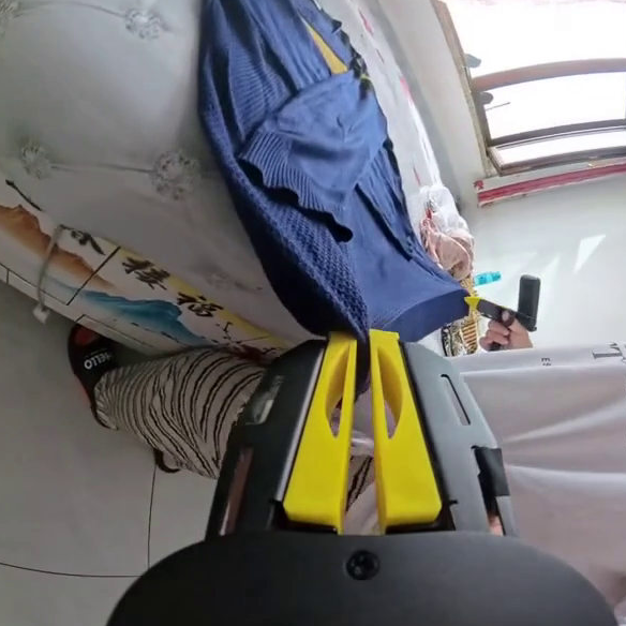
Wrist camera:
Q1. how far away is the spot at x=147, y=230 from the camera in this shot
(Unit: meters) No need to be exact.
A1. 0.21m.

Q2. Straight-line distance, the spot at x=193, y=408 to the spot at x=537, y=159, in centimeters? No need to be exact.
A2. 220cm.

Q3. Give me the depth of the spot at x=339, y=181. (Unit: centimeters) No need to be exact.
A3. 31cm.

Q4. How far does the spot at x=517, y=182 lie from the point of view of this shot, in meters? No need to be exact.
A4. 1.71m.

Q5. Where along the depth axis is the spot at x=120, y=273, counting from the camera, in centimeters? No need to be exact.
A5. 29cm.

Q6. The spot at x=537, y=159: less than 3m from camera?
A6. Yes.

